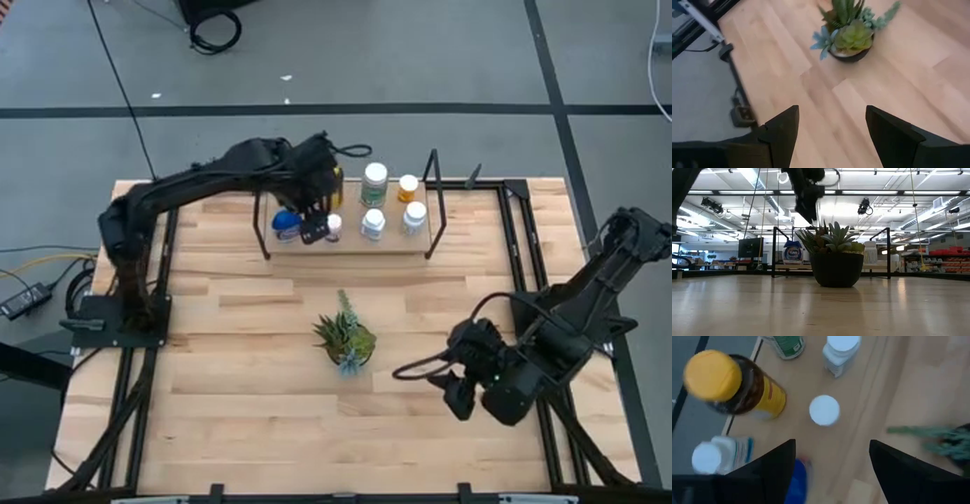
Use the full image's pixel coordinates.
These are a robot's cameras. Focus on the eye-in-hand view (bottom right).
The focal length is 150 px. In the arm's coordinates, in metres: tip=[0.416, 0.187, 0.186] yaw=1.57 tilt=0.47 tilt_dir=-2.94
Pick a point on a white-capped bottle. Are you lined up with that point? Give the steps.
White-capped bottle: at (824, 410)
Where the gripper would land: (837, 441)
Error right in the image ≈ -0.014 m
Error up in the image ≈ 0.041 m
Image right, in the arm's axes = (cos(yaw), sin(yaw)) = (cos(1.57), sin(1.57)) = (0.001, 1.000)
Image up, in the arm's axes = (-sin(yaw), cos(yaw)) = (-1.000, 0.001)
Move = error right · image right + error up · image up = -0.014 · (0.001, 1.000) + 0.041 · (-1.000, 0.001) = (-0.041, -0.014) m
Target = tip + move = (0.416, 0.187) + (-0.041, -0.014) = (0.375, 0.173) m
Length of the move = √((-0.041)² + (-0.014)²) = 0.043 m
Lined up (within 0.02 m)? 0.043 ≥ 0.02, so no
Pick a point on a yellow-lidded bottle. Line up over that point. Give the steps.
Yellow-lidded bottle: at (733, 382)
Where the gripper would land: (837, 441)
Error right in the image ≈ -0.092 m
Error up in the image ≈ 0.057 m
Image right, in the arm's axes = (cos(yaw), sin(yaw)) = (cos(1.57), sin(1.57)) = (0.001, 1.000)
Image up, in the arm's axes = (-sin(yaw), cos(yaw)) = (-1.000, 0.001)
Move = error right · image right + error up · image up = -0.092 · (0.001, 1.000) + 0.057 · (-1.000, 0.001) = (-0.057, -0.092) m
Target = tip + move = (0.416, 0.187) + (-0.057, -0.092) = (0.359, 0.095) m
Length of the move = √((-0.057)² + (-0.092)²) = 0.108 m
Lined up already (within 0.02 m)? 0.108 ≥ 0.02, so no
